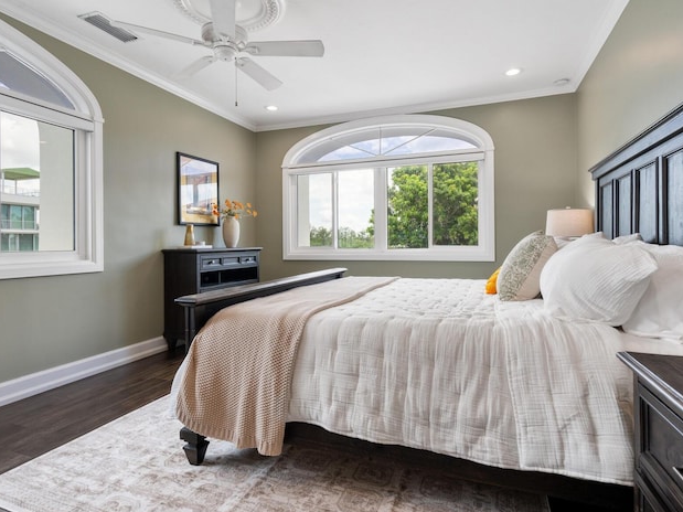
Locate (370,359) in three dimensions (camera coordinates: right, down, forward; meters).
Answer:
(0.12, 0.41, 1.54)

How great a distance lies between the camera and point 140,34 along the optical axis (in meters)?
3.07

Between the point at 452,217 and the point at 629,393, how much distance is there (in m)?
3.63

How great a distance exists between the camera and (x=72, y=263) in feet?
10.3

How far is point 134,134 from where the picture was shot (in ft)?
12.0

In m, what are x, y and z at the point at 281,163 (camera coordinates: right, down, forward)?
(-0.84, -1.29, 5.39)

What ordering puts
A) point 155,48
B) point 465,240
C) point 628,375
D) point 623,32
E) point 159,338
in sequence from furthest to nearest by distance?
1. point 465,240
2. point 159,338
3. point 155,48
4. point 623,32
5. point 628,375

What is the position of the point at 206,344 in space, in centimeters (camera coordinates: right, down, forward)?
(-61, 41, 175)

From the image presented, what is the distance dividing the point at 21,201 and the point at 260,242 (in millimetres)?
2921

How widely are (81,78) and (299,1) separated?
6.39 feet

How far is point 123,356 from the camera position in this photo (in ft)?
11.6

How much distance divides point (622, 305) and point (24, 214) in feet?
12.4

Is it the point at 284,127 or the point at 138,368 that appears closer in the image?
the point at 138,368

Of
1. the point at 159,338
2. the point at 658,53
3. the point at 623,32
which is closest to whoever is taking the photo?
the point at 658,53

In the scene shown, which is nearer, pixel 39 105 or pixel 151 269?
pixel 39 105

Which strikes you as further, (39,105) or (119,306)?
(119,306)

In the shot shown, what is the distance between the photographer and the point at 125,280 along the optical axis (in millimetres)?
3599

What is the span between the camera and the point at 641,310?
4.59ft

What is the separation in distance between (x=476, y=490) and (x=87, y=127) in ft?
12.4

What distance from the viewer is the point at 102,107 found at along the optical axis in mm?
3345

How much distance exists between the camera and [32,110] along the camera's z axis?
284cm

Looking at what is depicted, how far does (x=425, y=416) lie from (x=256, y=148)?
192 inches

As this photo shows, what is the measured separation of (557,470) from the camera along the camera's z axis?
1.28 metres
